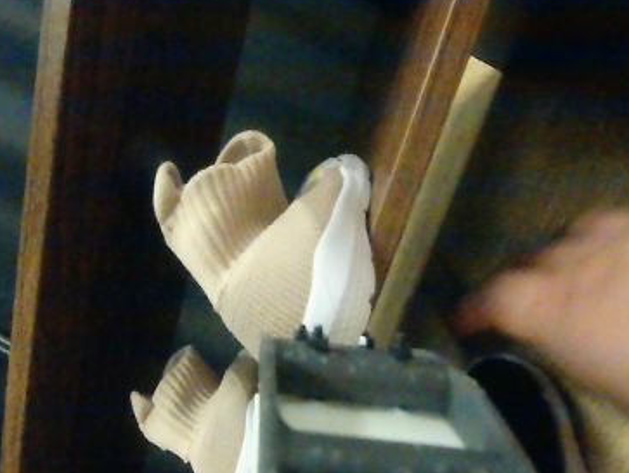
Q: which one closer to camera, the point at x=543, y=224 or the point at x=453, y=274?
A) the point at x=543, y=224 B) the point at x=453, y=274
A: A
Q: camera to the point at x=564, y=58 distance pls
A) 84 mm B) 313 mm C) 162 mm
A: B
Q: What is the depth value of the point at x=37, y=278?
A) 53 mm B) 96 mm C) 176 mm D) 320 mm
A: C
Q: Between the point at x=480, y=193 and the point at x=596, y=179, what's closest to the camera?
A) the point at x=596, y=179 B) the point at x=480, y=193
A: A
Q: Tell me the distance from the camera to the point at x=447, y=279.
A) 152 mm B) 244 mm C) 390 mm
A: C
